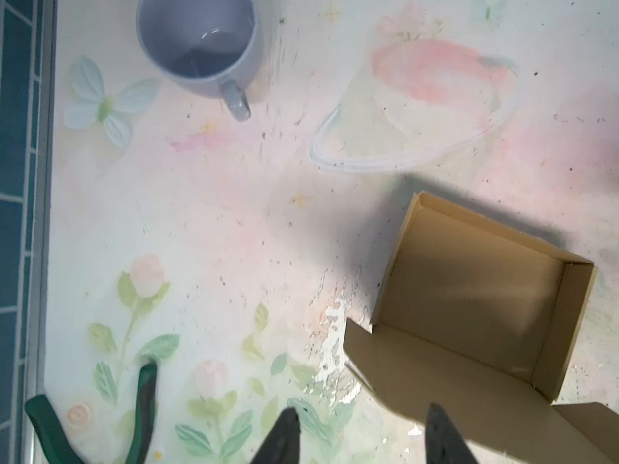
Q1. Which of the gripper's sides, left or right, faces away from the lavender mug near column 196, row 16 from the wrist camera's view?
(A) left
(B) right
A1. (B) right

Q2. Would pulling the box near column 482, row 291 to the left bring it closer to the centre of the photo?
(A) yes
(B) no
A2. (A) yes

